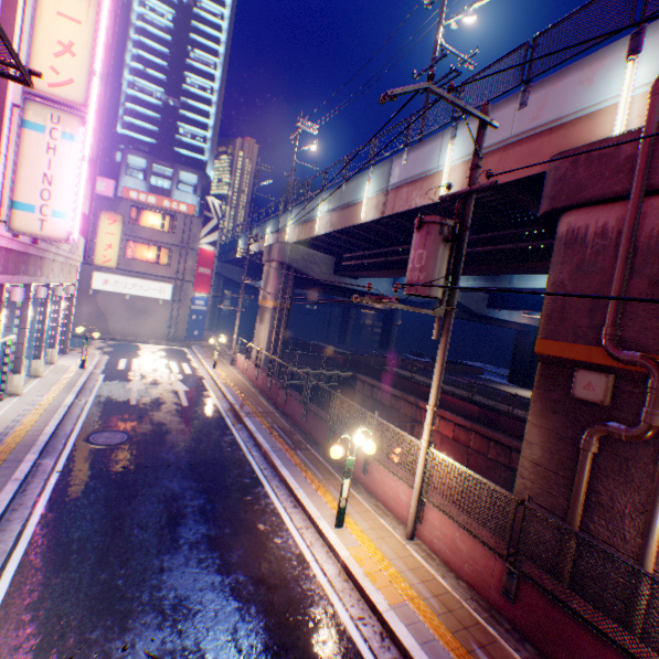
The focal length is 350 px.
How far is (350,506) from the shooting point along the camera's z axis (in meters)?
9.34

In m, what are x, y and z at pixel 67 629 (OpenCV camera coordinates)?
(-3.79, 4.34, 5.08)

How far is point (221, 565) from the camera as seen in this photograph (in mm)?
6798

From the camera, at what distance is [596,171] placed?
7210 millimetres

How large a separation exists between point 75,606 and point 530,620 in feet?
24.1

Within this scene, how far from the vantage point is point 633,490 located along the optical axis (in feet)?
20.5

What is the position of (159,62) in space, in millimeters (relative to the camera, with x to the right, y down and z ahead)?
(-25956, -40767, 52947)

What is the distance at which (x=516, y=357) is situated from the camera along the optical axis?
135ft

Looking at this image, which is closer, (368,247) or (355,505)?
(355,505)

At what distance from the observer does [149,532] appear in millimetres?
7349

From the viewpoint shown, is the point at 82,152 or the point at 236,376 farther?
the point at 236,376

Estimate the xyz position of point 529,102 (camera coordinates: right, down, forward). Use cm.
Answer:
(539, -616, 962)

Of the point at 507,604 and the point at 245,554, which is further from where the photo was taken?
the point at 245,554

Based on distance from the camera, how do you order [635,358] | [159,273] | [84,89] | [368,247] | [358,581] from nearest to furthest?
[635,358] → [358,581] → [84,89] → [368,247] → [159,273]

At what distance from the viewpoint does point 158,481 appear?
30.5 feet

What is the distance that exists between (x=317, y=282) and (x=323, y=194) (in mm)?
7016

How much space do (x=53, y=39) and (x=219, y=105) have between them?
58.2 metres

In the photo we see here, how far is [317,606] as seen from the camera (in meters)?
6.26

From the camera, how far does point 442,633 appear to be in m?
5.92

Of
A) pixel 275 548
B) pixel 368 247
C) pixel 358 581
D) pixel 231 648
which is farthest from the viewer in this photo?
pixel 368 247

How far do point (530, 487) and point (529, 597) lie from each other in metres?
2.24

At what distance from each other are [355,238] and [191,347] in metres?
19.1

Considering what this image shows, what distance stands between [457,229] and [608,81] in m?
4.99
